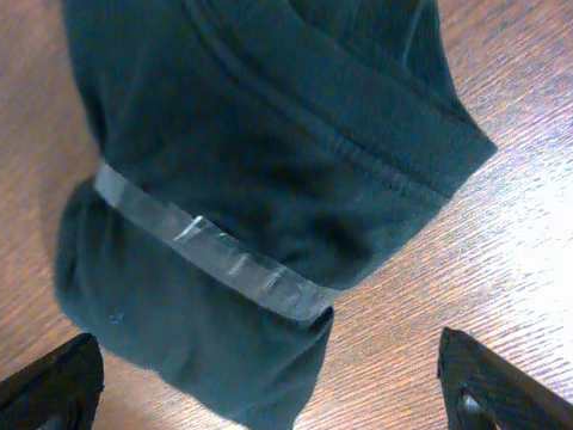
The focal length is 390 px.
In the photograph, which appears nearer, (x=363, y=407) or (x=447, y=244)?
(x=447, y=244)

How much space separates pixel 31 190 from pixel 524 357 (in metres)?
0.234

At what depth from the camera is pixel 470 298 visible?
6.62 inches

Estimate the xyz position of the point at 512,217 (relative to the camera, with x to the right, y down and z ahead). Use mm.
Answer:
(86, 1, 156)

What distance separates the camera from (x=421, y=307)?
0.172 metres

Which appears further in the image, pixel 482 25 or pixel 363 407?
pixel 363 407

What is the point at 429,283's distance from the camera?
168mm

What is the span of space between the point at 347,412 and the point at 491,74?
0.531ft

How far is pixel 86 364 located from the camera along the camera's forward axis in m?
0.077

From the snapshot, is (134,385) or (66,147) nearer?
(66,147)

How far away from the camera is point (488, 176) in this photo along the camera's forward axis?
0.496 feet

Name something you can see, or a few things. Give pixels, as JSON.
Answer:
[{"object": "dark rolled garment", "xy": [258, 142]}]

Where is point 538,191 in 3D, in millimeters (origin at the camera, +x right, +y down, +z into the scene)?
(94, -9, 152)

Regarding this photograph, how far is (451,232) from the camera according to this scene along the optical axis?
0.160 meters

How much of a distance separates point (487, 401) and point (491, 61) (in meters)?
0.115

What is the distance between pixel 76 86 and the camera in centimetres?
15.3

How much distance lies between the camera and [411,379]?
0.604ft

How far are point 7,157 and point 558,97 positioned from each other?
22.5 centimetres
